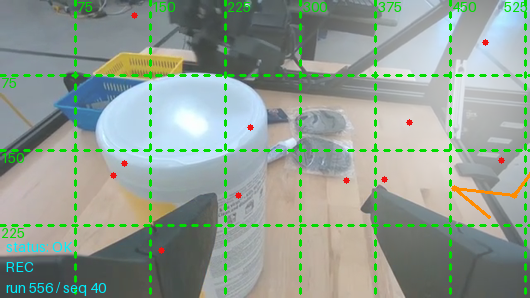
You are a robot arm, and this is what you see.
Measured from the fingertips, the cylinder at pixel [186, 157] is 2.5 in away.
